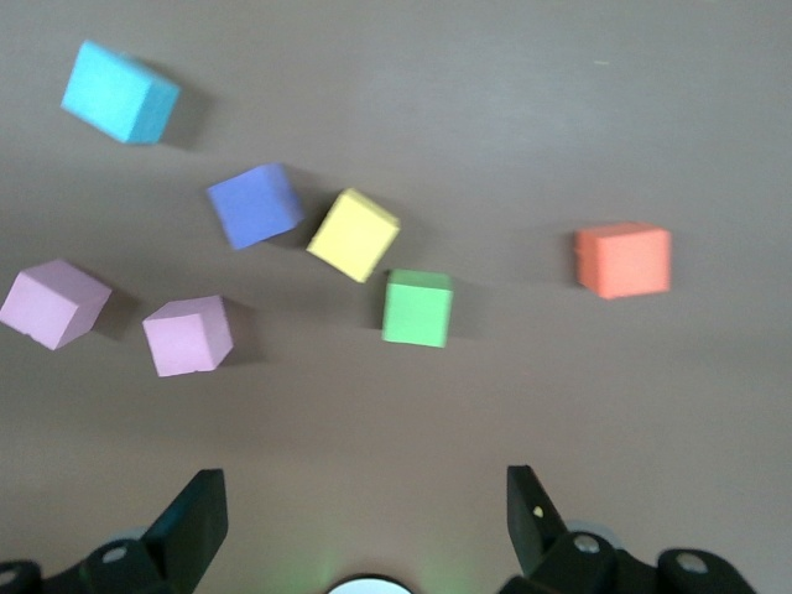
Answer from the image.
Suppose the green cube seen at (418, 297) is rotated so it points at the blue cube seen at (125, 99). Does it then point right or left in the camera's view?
Left
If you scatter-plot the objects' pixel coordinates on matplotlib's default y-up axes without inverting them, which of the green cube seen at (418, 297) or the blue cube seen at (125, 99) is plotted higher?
The green cube
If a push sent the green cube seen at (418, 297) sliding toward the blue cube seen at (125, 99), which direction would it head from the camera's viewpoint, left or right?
Left
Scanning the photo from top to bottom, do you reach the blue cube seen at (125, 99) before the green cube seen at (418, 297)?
Yes
